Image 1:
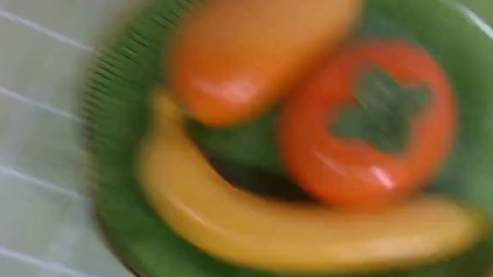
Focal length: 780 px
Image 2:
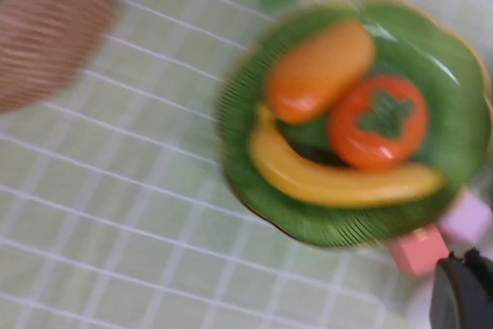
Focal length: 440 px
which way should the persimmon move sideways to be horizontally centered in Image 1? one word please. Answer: left
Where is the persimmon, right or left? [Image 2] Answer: right
